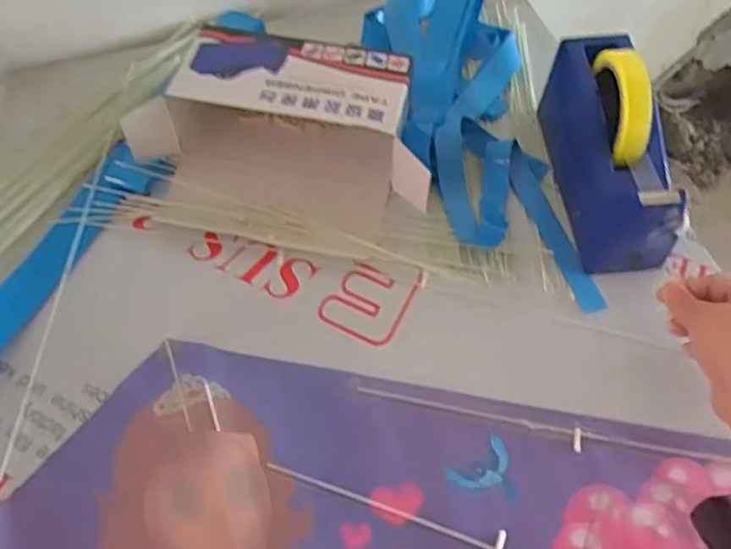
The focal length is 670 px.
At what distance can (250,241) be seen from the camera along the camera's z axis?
60.2 centimetres

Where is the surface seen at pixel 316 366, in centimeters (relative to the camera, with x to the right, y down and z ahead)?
(-4.0, 7.5, 54.3)

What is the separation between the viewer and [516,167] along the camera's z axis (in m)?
0.64

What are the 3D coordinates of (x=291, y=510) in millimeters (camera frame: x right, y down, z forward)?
(-53, 170, 480)

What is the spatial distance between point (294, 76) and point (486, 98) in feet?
0.67

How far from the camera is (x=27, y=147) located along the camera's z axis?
0.67 meters

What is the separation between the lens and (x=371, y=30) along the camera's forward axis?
725 mm

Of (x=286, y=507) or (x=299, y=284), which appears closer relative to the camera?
(x=286, y=507)

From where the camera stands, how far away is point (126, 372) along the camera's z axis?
0.54 meters

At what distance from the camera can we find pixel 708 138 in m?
1.24

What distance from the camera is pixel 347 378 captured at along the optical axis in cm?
53.8

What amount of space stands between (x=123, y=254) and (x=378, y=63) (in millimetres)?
289

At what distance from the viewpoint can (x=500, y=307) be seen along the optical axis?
570mm

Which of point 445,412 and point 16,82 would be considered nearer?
point 445,412

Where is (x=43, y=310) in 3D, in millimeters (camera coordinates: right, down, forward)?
(-273, 31, 566)

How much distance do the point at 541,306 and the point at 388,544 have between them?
0.23 metres

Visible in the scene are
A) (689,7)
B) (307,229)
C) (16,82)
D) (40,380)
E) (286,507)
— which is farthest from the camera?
(689,7)

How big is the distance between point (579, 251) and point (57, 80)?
57.1 centimetres

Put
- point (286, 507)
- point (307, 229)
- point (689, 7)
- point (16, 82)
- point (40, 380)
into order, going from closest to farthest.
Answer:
point (286, 507), point (40, 380), point (307, 229), point (16, 82), point (689, 7)

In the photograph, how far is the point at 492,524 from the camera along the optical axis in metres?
0.48

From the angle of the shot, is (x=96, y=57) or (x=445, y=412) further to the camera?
(x=96, y=57)

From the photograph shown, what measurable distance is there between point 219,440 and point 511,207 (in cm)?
32.9

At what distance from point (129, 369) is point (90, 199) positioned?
0.18 metres
